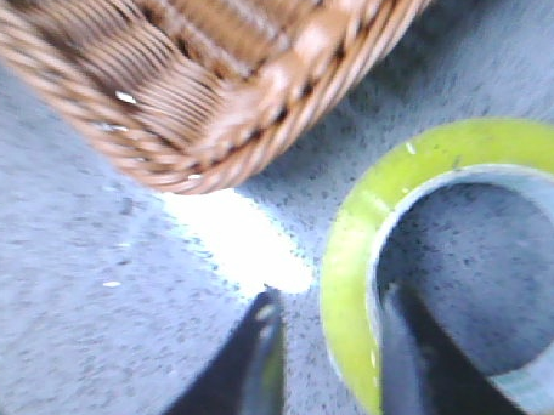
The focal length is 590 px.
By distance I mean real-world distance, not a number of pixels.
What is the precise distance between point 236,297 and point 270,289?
0.015 metres

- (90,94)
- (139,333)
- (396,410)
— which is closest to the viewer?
(396,410)

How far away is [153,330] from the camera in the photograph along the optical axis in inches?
10.05

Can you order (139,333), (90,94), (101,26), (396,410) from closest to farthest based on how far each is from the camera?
(396,410) < (90,94) < (101,26) < (139,333)

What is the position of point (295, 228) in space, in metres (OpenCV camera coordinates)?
(0.008, 0.009, 0.245)

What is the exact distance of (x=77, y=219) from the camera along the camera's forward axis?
26.3 cm

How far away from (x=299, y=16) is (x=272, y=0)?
0.013m

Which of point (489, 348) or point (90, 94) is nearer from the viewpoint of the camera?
point (90, 94)

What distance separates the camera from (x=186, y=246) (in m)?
0.253

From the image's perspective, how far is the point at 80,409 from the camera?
10.25 inches

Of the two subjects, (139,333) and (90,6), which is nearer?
(90,6)

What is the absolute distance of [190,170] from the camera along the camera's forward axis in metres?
0.184

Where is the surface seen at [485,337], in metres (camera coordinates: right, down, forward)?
(0.080, 0.050, 0.228)

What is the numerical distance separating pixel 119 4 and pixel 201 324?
132 mm

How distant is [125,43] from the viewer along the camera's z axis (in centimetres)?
22.1

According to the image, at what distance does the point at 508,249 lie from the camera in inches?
8.99

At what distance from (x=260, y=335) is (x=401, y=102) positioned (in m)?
0.164

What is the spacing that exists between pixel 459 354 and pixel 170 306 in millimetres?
183

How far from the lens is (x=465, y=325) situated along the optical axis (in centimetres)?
22.9

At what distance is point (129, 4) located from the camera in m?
0.239

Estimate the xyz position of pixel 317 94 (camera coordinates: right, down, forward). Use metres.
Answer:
(0.012, -0.034, 0.176)

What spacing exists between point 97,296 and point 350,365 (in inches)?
4.75

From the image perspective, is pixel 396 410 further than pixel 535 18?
No
